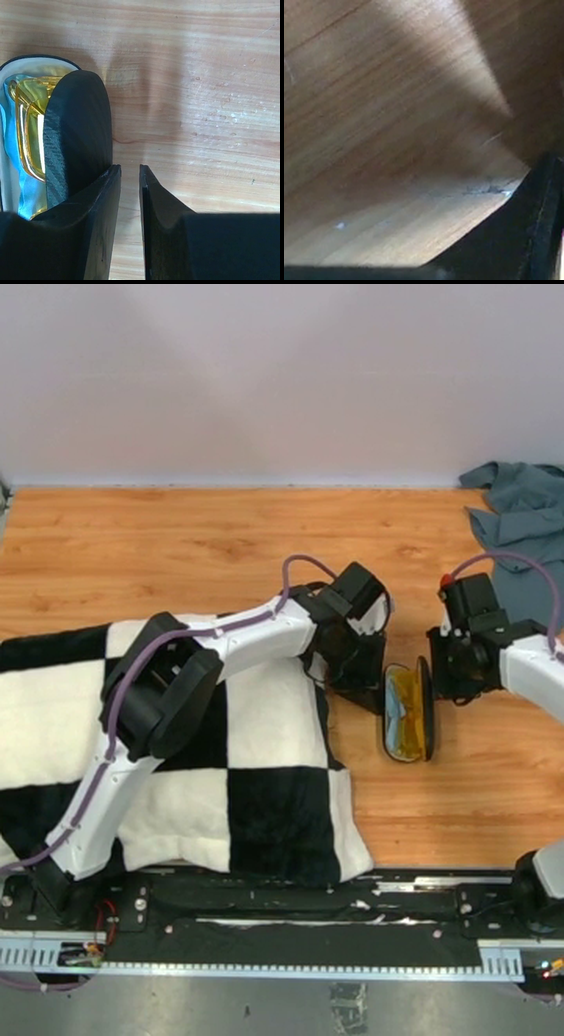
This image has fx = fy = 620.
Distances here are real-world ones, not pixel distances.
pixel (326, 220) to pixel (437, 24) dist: 4.7 cm
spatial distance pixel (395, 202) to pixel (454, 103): 2.6 cm
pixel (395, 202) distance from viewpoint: 13.7 cm
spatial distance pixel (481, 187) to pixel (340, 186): 3.4 cm
